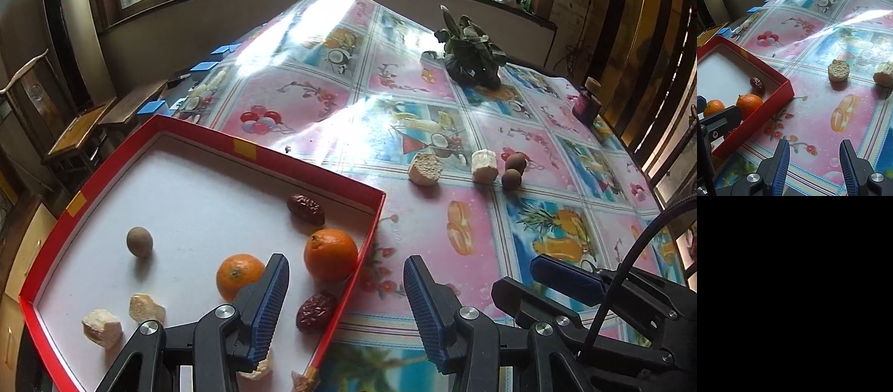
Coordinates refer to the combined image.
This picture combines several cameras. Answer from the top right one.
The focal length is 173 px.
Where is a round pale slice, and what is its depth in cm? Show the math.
Location: (839, 71)
Edge pixels: (827, 72), (849, 69)
Apparent size = √((849 − 827)² + (72 − 69)²) = 22 px
Actual size ≈ 2.9 cm
Depth = focal length × actual size ÷ apparent size = 173 × 2.9 ÷ 22 = 22.8 cm
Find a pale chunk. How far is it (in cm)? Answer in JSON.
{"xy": [887, 72], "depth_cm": 18.9}
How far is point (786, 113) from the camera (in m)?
0.212
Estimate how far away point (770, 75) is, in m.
0.243
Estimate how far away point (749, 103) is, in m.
0.186
